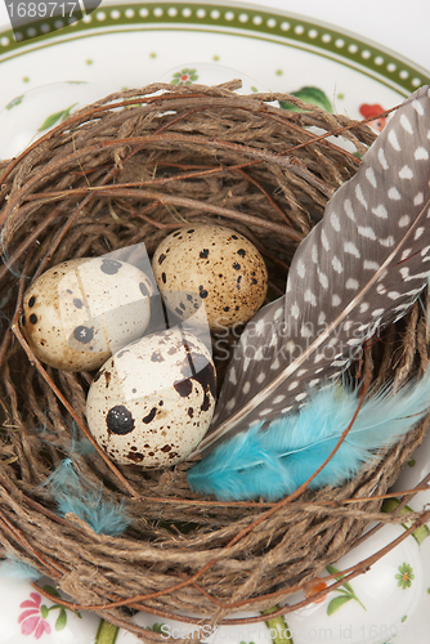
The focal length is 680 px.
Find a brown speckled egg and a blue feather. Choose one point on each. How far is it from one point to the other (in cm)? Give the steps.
Brown speckled egg: pixel (153, 399), depth ≈ 14.2 cm
Blue feather: pixel (86, 501), depth ≈ 14.7 cm
Gap in the image plane ≈ 2.7 cm
Depth gap = 14.7 − 14.2 = 0.5 cm
Distance = √(gap in the image plane² + depth gap²) = √(2.7² + 0.5²) = 2.7 cm
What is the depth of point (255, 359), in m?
0.156
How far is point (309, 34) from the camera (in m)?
0.176
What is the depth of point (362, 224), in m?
0.138
